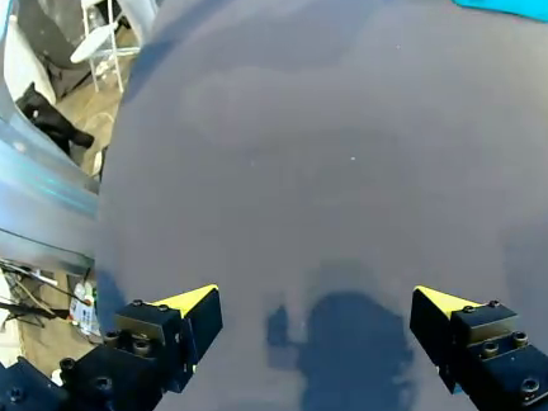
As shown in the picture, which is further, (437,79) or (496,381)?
(437,79)

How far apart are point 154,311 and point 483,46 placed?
19.65 inches

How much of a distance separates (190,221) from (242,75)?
0.685ft

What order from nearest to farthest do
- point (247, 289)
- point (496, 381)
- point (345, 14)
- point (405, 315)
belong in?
point (496, 381) → point (405, 315) → point (247, 289) → point (345, 14)

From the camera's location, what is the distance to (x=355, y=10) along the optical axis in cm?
33.9

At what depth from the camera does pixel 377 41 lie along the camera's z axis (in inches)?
12.15

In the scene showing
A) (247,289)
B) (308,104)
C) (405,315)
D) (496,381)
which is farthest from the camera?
(308,104)

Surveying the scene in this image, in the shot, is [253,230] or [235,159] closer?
[253,230]

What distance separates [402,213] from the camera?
23.7 cm

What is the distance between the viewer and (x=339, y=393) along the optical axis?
0.204 m

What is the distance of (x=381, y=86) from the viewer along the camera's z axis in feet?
0.931

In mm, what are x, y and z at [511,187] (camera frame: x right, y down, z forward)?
(262, -18, 209)

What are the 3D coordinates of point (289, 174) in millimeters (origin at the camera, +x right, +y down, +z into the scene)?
(16, -33, 279)

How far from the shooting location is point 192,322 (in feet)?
0.291

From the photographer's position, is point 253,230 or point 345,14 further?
point 345,14

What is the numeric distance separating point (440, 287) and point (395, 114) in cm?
19.5

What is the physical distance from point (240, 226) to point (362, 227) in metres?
0.123

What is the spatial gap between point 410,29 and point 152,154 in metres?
0.421

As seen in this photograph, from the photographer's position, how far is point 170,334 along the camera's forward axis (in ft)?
0.243

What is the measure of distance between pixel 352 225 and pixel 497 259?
16.2 cm

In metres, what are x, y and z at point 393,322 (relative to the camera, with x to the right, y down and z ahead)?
(0.106, 0.110, 0.211)

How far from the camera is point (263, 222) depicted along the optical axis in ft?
0.888

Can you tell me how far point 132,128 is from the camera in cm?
36.9
